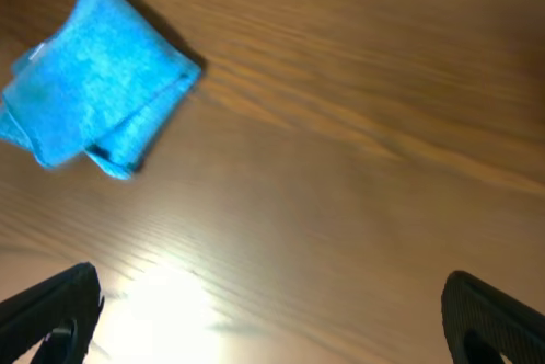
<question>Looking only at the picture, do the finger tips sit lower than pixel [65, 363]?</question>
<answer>no</answer>
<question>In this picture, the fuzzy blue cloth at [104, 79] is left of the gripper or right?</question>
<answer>left</answer>
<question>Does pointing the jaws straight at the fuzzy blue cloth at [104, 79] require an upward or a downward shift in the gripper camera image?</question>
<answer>up</answer>
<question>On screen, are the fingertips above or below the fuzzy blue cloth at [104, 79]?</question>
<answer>below</answer>
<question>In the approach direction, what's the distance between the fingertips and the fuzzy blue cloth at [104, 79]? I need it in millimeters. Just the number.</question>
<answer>236</answer>
